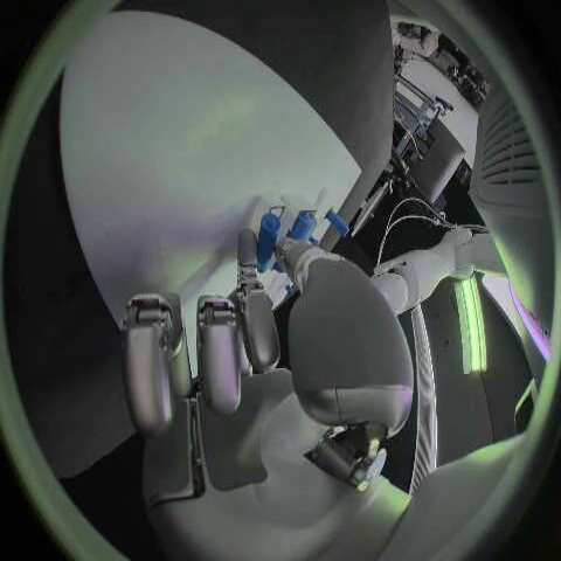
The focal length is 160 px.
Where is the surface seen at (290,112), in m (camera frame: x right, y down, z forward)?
(0.009, -0.085, 0.078)

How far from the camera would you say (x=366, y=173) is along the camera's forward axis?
0.313 meters

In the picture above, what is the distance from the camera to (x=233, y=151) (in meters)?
0.072

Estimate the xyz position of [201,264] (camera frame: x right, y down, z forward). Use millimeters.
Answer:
(-56, -9, 109)

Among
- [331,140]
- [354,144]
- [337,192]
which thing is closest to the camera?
[331,140]

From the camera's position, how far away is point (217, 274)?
0.437 ft

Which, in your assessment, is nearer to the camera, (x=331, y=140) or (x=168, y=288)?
(x=168, y=288)

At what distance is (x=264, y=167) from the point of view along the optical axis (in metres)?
0.096

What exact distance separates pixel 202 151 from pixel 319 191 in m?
0.153

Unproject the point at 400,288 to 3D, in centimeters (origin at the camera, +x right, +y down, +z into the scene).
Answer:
(28.4, 1.4, 29.3)

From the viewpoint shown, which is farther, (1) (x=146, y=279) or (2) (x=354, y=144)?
(2) (x=354, y=144)

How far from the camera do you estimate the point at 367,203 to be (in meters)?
1.391

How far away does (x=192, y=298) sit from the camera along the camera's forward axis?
125 mm

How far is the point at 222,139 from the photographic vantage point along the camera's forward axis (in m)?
0.063

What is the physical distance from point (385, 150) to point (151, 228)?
0.522 meters

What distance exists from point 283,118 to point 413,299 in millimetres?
418

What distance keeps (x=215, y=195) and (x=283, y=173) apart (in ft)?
0.191

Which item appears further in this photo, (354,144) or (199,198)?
(354,144)

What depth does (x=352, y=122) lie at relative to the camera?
5.12 inches

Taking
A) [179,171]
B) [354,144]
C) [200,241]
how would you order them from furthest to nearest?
[354,144] > [200,241] > [179,171]

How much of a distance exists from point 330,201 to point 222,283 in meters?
0.191

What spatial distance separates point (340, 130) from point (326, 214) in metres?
0.123

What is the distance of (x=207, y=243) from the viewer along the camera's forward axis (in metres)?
0.102
